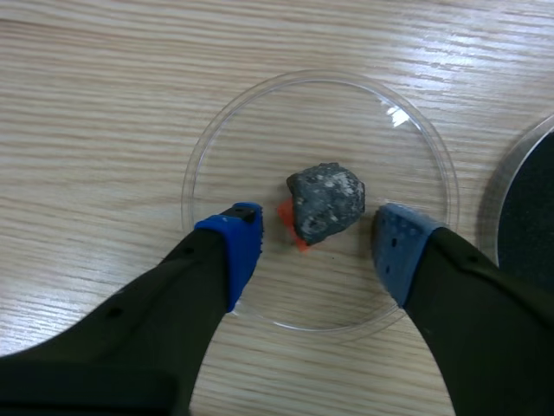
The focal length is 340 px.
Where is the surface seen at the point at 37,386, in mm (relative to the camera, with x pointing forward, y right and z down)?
(45, -32, 23)

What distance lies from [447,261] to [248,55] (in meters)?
0.092

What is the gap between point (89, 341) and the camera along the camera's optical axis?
0.062 meters

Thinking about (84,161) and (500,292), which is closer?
(500,292)

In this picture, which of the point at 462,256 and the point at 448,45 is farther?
the point at 448,45

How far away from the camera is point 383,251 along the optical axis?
125mm

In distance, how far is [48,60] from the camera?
0.407 feet

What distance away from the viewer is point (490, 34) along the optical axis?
4.38 inches

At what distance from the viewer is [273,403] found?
0.436ft

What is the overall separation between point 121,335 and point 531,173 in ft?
0.422

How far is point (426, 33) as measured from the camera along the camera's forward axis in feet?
0.370

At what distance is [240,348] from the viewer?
5.17 inches

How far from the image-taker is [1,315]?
13.8 centimetres

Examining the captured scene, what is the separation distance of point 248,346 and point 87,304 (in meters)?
0.066

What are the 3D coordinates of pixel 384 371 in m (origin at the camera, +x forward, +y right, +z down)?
(0.128, 0.040, 0.059)

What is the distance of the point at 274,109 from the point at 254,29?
2.8 centimetres

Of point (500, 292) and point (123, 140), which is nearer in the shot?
point (500, 292)

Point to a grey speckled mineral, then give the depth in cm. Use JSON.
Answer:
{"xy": [325, 201], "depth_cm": 10.1}

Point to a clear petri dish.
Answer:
[217, 148]
